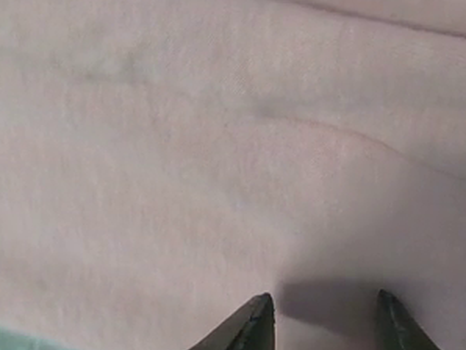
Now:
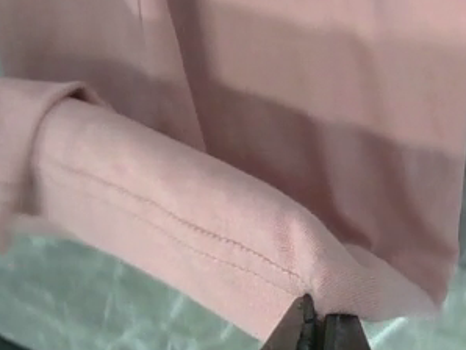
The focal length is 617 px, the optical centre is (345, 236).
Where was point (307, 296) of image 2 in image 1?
moved
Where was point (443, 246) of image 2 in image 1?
out of view
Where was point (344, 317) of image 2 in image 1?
on the gripper
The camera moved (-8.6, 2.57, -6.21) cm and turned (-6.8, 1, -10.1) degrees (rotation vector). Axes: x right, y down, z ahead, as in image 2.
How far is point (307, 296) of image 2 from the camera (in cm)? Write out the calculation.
Match in image 1: it moved, so can't triangulate
Estimated depth ≈ 14.4 cm
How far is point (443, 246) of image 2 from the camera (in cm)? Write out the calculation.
Match in image 1: out of view, so can't triangulate
Estimated depth ≈ 24.4 cm
